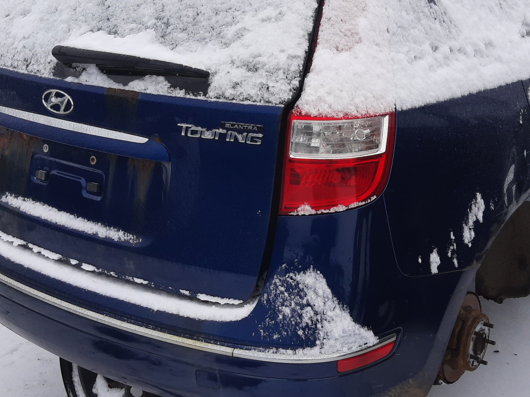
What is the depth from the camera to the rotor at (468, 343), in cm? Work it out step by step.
Edges: (473, 293), (438, 383)
Actual size parallel to the image plane ≈ 26.8 cm
Size in pixels = √((473 - 438)² + (383 - 293)²) = 97 px
Focal length ≈ 750 px
Distance = focal length × actual size / size in pixels = 750 × 26.8 / 97 = 207.2 cm
